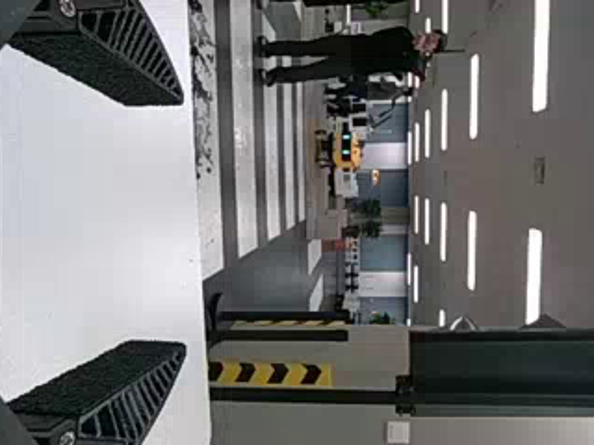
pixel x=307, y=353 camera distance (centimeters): 247
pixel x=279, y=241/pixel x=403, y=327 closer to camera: pixel x=403, y=327
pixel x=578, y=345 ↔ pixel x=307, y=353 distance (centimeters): 149
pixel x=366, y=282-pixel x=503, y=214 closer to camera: pixel x=503, y=214
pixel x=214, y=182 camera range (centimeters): 270
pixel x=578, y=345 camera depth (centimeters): 140
